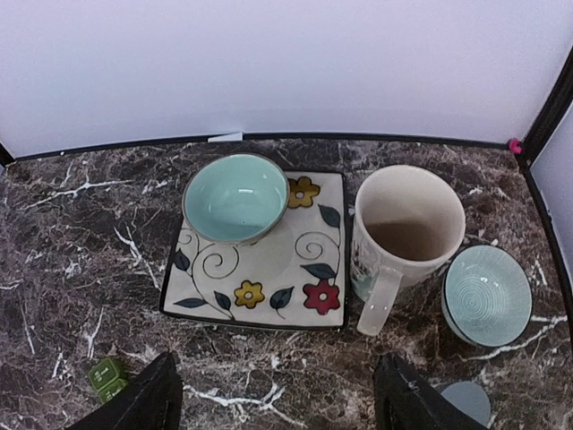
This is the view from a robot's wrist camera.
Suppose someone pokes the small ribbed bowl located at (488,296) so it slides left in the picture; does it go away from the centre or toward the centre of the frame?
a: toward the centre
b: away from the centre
a
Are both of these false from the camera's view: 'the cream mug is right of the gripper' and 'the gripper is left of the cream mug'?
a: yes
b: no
b
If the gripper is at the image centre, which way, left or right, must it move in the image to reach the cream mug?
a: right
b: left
a
